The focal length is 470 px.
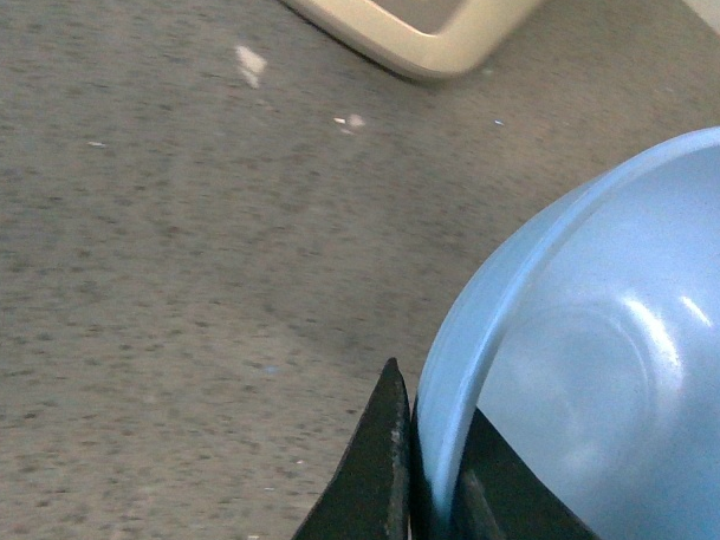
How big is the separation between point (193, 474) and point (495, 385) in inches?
4.96

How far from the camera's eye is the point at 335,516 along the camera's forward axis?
0.060 meters

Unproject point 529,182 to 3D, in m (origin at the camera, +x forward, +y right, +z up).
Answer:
(0.304, 0.109, 0.056)

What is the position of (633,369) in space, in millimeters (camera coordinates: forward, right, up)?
(143, 84, -31)

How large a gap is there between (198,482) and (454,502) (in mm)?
148

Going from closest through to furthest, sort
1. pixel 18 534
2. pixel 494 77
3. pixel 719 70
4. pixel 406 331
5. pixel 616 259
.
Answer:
pixel 616 259 < pixel 18 534 < pixel 406 331 < pixel 494 77 < pixel 719 70

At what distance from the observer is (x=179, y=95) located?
0.230 m

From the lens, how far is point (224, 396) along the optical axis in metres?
0.197

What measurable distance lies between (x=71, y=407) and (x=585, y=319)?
18.2cm

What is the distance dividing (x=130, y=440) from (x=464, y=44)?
236mm

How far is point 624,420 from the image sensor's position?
0.467ft

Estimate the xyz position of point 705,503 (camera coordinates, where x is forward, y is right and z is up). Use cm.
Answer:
(13.6, 10.2, -6.9)

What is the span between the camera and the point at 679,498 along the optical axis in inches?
5.43

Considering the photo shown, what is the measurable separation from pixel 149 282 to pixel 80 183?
0.052 metres

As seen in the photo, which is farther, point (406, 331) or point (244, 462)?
point (406, 331)

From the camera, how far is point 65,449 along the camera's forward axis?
17.1 centimetres

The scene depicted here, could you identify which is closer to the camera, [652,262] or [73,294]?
[652,262]

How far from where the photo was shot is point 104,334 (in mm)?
187

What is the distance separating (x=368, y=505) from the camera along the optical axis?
0.062m

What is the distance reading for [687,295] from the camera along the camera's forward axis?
137 mm

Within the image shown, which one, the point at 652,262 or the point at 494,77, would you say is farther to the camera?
the point at 494,77

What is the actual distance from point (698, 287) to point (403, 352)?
13.1cm

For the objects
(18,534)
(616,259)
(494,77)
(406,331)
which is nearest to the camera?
(616,259)
